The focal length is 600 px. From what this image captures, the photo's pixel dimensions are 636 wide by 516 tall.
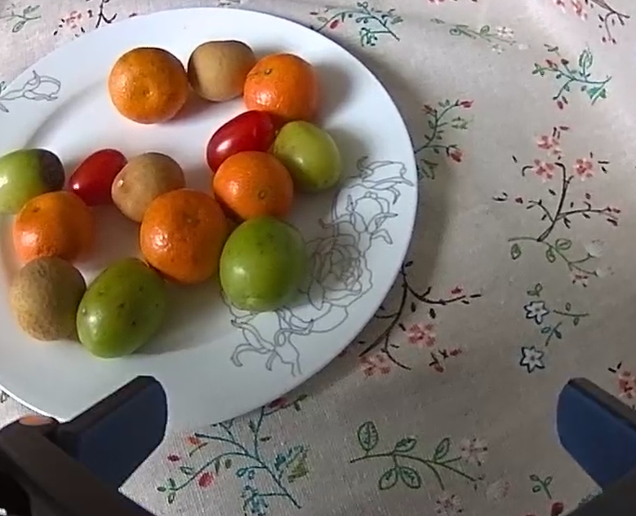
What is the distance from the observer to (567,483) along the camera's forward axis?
0.186 meters

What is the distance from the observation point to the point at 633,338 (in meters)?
0.209

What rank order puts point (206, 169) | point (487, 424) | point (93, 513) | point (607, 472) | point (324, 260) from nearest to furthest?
point (93, 513)
point (607, 472)
point (487, 424)
point (324, 260)
point (206, 169)

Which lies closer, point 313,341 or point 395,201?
point 313,341

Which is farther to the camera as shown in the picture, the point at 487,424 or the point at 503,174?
the point at 503,174

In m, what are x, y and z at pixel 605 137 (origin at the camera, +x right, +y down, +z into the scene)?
(0.135, -0.057, 0.261)

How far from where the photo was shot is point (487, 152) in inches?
10.15

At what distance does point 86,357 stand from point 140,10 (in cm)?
18.7

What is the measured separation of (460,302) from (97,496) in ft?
0.561

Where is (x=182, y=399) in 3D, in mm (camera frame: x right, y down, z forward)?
(-45, 47, 196)

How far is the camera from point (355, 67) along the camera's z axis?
26.3 centimetres

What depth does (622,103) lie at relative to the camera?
25.8 cm

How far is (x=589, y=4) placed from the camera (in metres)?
0.250

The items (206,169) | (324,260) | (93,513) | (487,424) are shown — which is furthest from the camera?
(206,169)

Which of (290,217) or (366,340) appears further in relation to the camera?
(290,217)

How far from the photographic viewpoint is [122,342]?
0.197 meters

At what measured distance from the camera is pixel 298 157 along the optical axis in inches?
9.03

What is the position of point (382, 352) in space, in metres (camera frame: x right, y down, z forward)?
(0.022, 0.033, 0.211)

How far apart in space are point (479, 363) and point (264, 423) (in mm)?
78

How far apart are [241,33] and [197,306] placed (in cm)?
13.7

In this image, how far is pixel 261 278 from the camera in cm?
20.0

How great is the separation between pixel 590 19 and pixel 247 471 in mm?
251

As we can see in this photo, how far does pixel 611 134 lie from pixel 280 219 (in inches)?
6.43
